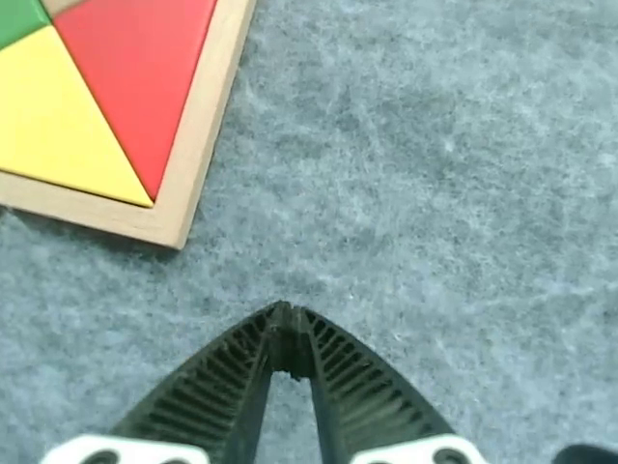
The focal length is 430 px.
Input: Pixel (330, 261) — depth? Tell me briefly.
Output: The camera depth at pixel (330, 261) is 13.7 centimetres.
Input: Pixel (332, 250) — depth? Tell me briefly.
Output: The camera depth at pixel (332, 250) is 13.8 centimetres.
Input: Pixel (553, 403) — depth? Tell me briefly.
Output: The camera depth at pixel (553, 403) is 13.1 centimetres.
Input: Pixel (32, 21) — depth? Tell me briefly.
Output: The camera depth at pixel (32, 21) is 13.6 centimetres.
